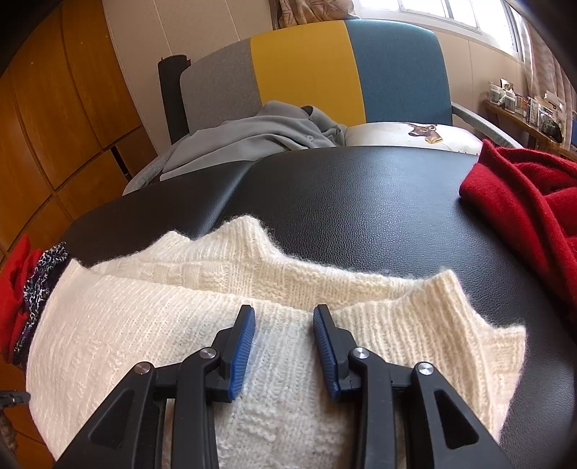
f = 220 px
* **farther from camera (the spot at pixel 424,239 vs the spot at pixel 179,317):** The spot at pixel 424,239
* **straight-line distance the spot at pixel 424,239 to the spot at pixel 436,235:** 0.014 m
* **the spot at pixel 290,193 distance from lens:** 0.257 m
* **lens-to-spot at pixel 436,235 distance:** 0.164 m
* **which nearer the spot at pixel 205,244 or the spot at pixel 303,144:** The spot at pixel 205,244
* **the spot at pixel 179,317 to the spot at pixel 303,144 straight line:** 0.588 m
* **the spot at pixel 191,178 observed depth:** 0.382 m
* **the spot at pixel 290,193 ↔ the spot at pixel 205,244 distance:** 0.119 m
